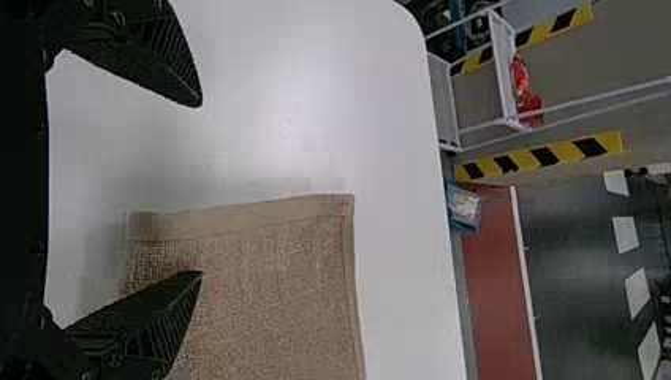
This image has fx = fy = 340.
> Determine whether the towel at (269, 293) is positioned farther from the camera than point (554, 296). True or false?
false
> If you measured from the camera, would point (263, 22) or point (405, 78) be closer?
point (263, 22)
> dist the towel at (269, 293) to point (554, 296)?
Somewhere around 351.6 cm.
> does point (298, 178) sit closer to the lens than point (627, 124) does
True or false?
true
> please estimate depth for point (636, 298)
I'd estimate 538.2 cm.
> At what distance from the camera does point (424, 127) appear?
Maybe 39.3 cm.
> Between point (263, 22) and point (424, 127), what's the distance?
Estimated: 21.1 cm.
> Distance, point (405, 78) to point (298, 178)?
Best guess: 19.8 cm.
